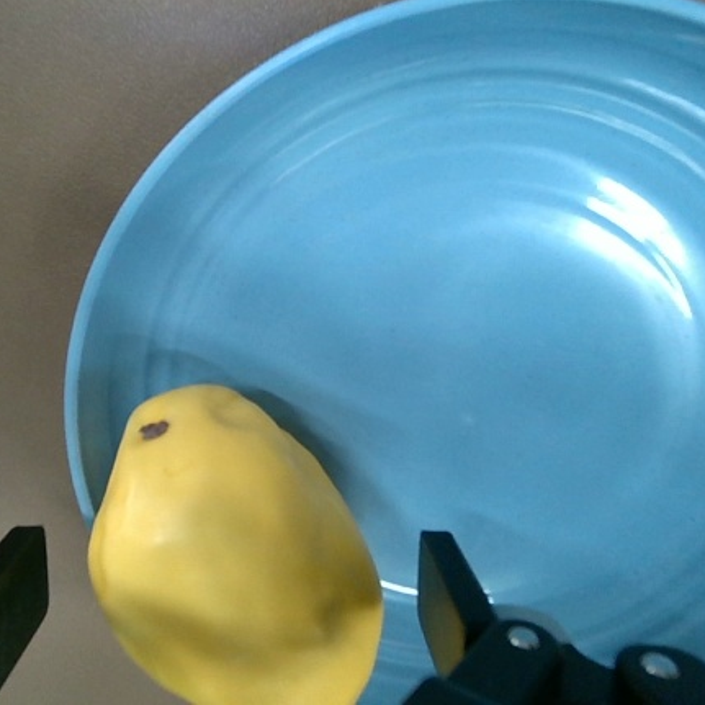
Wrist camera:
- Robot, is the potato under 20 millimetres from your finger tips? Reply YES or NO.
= NO
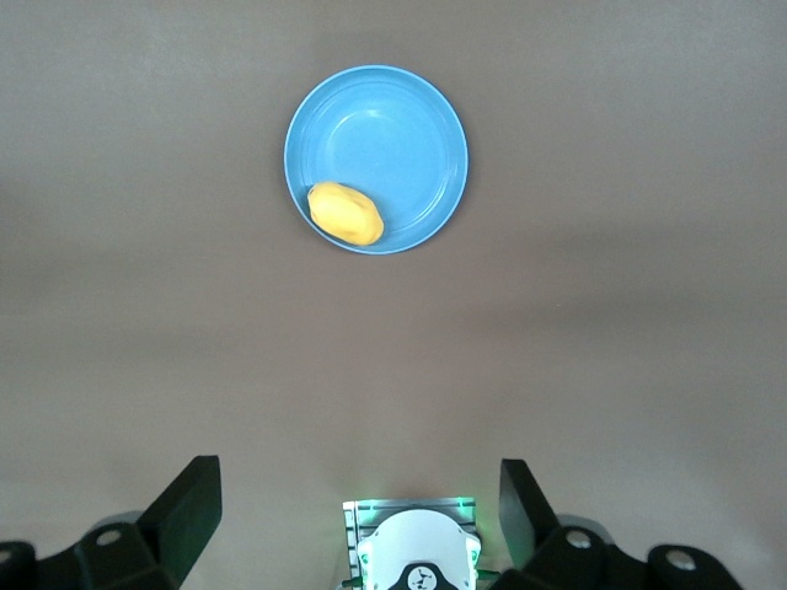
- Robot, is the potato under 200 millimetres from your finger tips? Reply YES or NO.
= NO
